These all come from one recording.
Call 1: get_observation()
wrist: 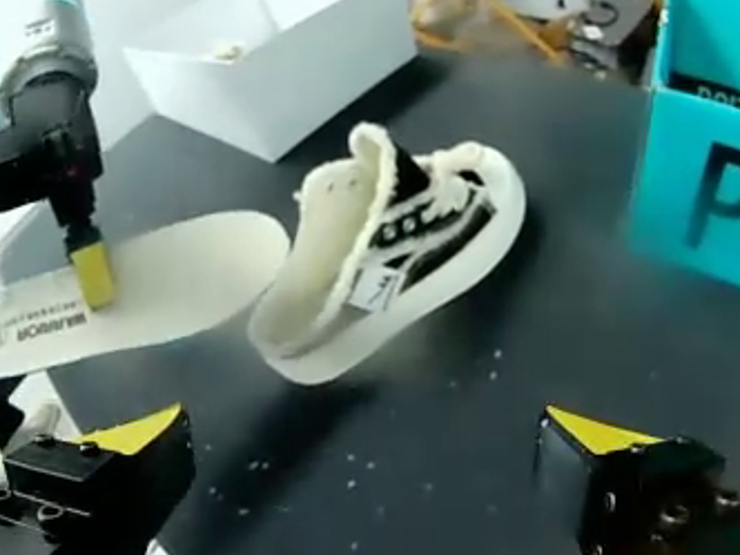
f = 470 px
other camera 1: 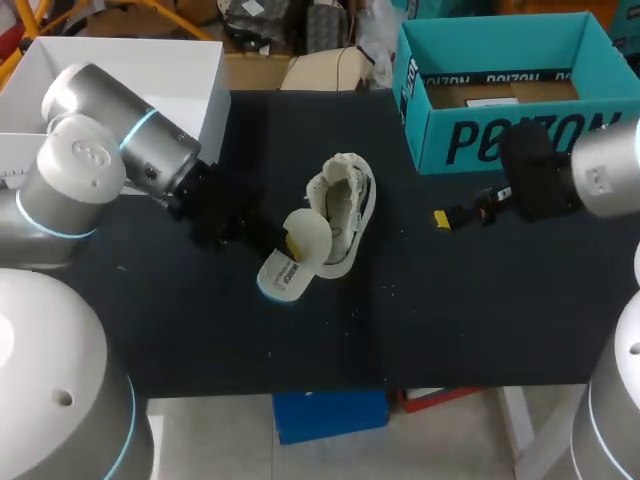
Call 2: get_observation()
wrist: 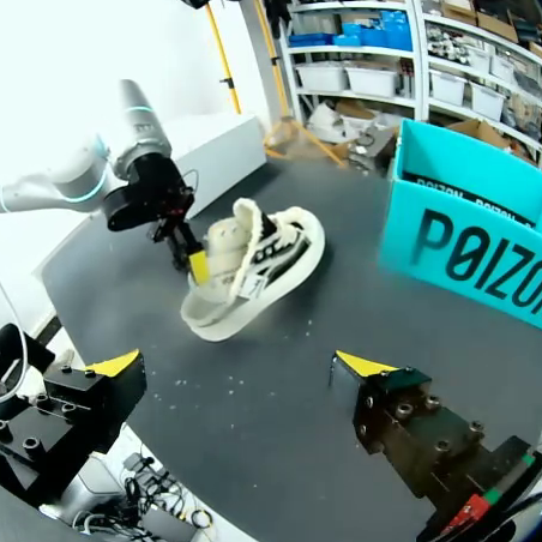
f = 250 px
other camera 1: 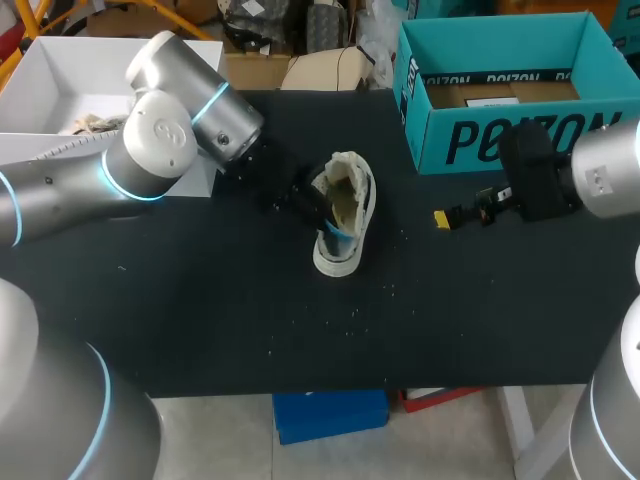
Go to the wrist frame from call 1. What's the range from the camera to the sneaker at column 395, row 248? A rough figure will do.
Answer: The image puts the sneaker at column 395, row 248 at a depth of 32cm.
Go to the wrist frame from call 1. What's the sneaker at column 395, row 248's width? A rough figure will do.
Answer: The sneaker at column 395, row 248 is approximately 14cm in width.
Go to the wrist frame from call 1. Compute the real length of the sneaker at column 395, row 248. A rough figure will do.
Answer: Taking its longest dimension, the sneaker at column 395, row 248 measures about 24cm.
